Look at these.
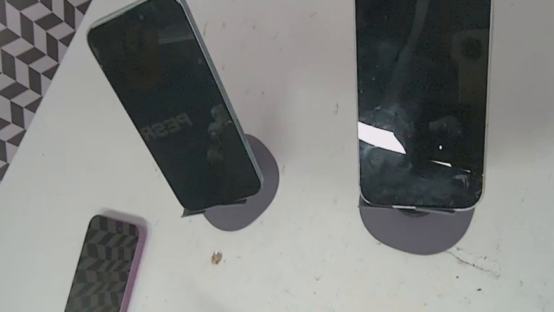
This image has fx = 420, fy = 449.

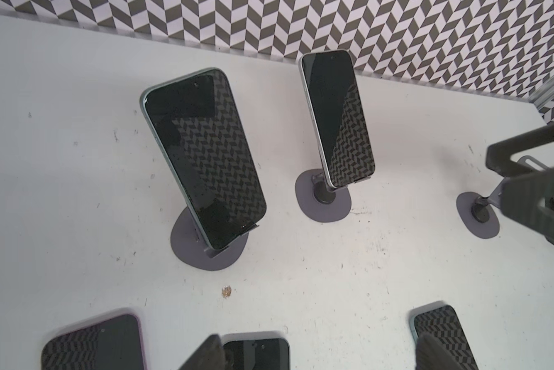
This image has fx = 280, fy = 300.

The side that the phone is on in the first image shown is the left.
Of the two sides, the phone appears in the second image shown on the left.
